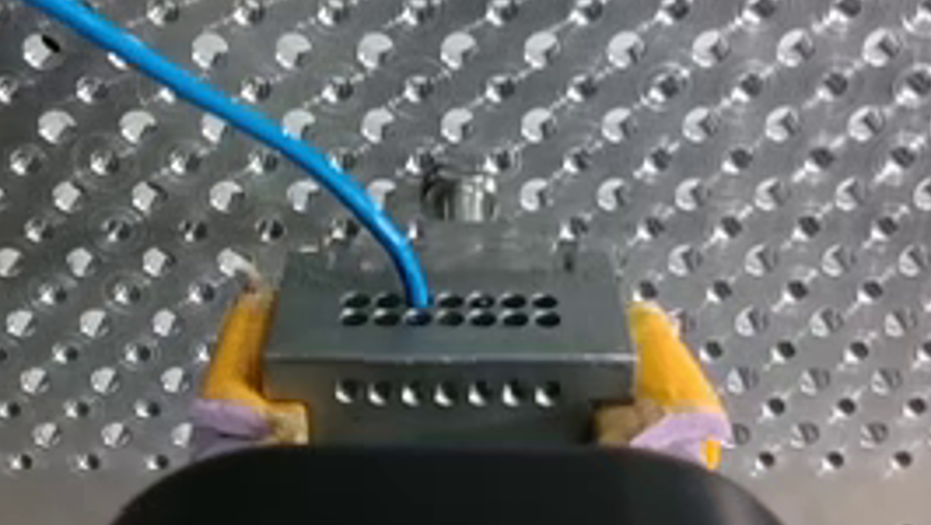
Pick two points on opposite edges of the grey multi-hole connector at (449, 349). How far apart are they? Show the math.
Physical size ~ 4.0 cm
Endpoints: (267, 349), (631, 349)
Size in pixels = 631 - 267 = 364 px
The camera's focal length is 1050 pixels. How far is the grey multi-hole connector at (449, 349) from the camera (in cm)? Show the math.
Depth = focal length * physical size / size in pixels = 1050 * 4.0 / 364 = 11.5 cm
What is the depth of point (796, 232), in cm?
26.9
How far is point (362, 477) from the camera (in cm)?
7.7
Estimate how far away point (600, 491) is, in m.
0.08
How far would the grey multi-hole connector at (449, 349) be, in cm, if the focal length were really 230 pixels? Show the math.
Depth = focal length * physical size / size in pixels = 230 * 4.0 / 364 = 2.5 cm
